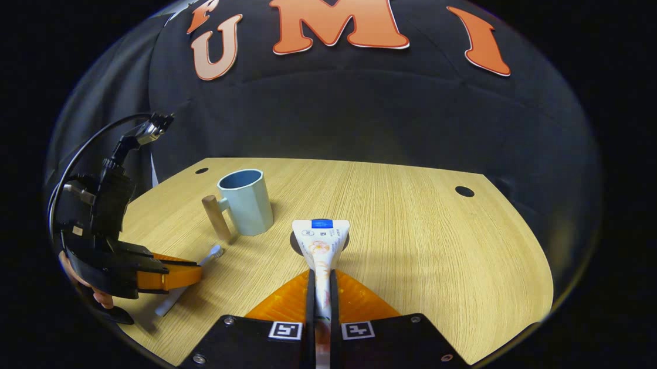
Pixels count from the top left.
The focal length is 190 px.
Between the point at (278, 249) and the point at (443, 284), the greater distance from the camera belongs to the point at (278, 249).
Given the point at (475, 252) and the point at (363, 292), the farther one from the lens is the point at (475, 252).
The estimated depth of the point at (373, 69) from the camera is 0.367 m.
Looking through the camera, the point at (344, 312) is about 0.081 m away.
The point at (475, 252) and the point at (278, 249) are 0.301 m apart.
